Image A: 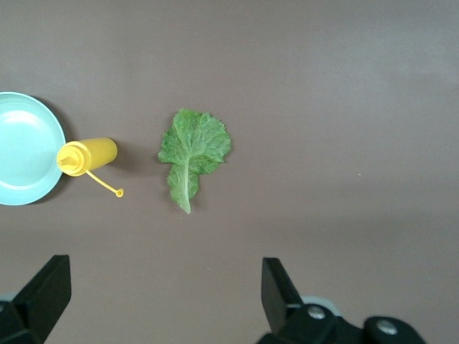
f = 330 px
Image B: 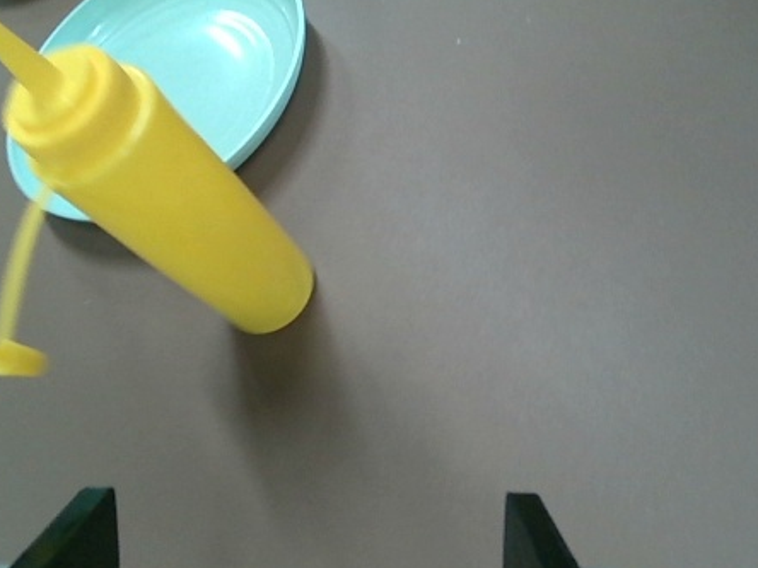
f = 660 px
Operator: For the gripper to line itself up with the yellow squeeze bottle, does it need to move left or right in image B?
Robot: left
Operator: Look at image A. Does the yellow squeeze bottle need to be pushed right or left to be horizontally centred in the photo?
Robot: right
